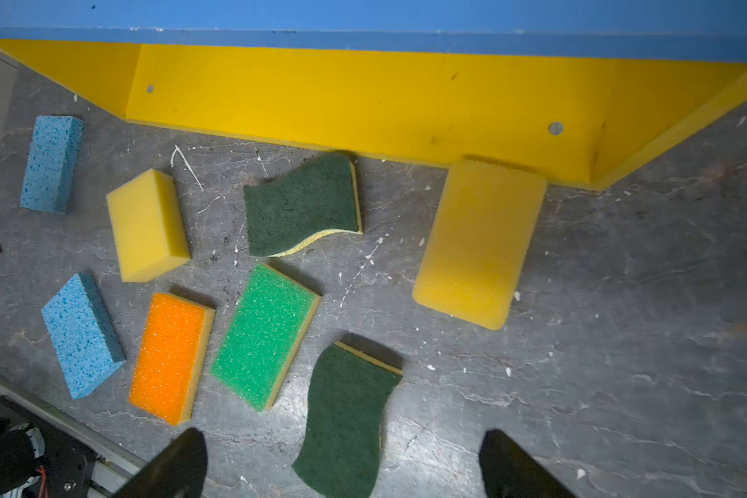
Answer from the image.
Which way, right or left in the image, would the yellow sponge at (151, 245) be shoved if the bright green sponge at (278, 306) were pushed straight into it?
left

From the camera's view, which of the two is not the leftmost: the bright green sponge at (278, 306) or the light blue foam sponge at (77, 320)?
the bright green sponge

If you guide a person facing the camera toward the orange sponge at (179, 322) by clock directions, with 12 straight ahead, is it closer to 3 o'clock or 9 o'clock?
3 o'clock

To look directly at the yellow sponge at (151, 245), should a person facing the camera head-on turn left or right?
right

